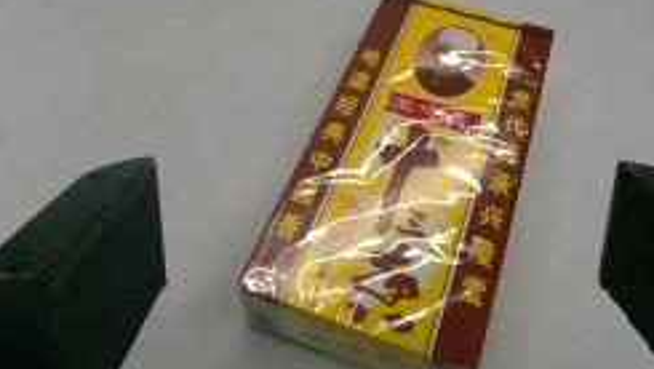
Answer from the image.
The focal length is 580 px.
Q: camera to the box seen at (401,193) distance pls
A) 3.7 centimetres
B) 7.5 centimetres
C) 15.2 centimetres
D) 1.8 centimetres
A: C
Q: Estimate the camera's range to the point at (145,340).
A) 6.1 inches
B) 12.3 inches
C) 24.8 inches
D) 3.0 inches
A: A
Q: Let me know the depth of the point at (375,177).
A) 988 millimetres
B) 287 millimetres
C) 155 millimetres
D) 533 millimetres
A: C
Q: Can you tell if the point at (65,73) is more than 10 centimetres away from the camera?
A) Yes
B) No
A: A
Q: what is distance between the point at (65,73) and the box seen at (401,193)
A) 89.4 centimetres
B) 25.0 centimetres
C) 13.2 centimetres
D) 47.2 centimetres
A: C
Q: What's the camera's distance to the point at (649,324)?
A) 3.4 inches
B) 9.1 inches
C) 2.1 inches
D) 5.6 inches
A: A
